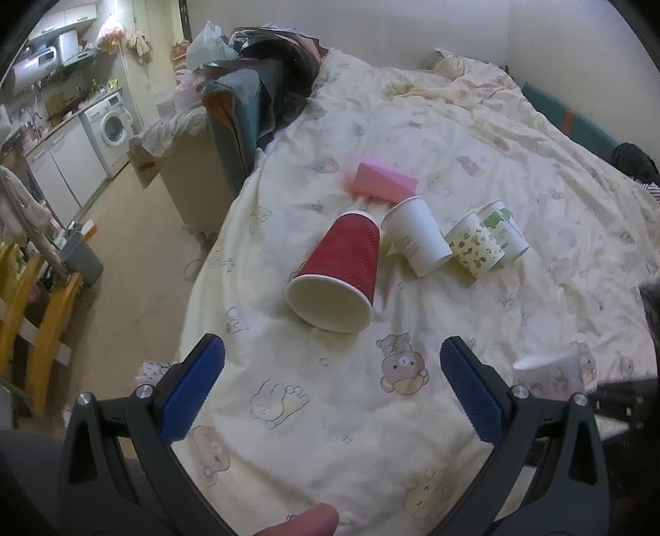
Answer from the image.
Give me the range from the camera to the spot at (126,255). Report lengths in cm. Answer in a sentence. The spot at (126,255) lies at roughly 105.5 centimeters from the camera.
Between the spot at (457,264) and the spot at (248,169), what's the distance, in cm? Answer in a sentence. The distance from the spot at (457,264) to the spot at (248,169) is 43.8 centimeters.
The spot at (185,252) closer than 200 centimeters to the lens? yes
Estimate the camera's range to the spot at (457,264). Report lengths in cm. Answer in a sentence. From the look of it, the spot at (457,264) is 31.7 centimeters from the camera.
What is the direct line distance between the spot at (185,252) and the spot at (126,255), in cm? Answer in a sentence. The distance of the spot at (185,252) from the spot at (126,255) is about 44.3 centimeters.
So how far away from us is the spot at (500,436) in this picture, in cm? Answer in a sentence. From the lens, the spot at (500,436) is about 5.0 centimeters away.
